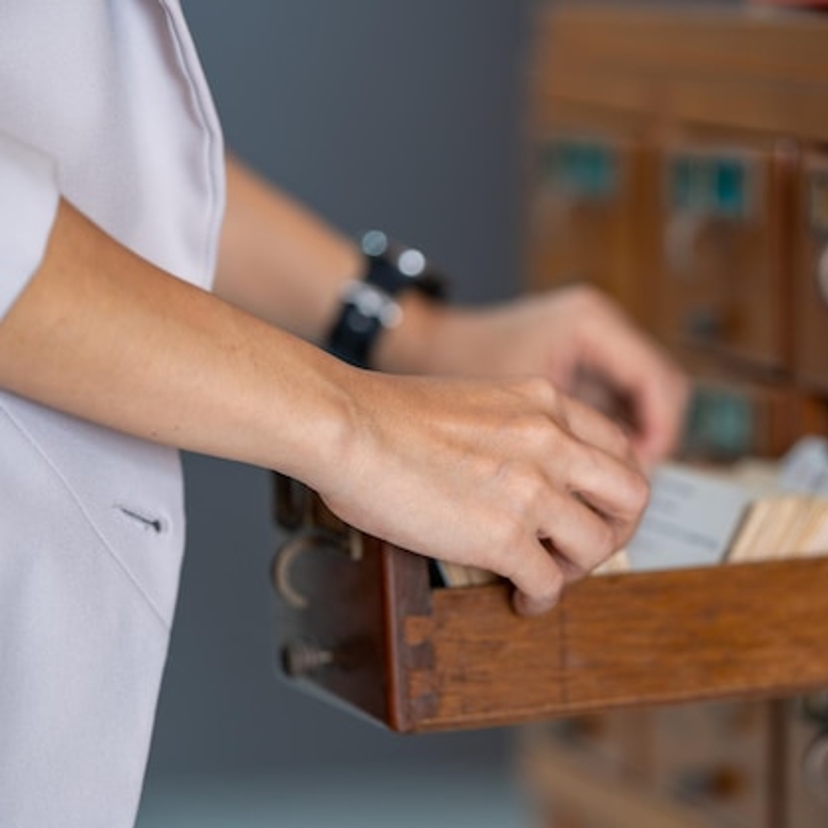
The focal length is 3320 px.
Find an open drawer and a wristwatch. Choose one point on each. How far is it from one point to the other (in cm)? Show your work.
Open drawer: pixel (588, 634), depth ≈ 157.0 cm
Wristwatch: pixel (380, 296), depth ≈ 193.0 cm
Offset in the image plane ≈ 21.3 cm
Depth offset = 193.0 − 157.0 = 36.0 cm
Straight-line distance = √(offset in the image plane² + depth offset²) = √(21.3² + 36.0²) = 41.8 cm
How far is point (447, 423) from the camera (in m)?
1.471
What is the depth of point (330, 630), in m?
1.590
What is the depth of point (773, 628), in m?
1.606
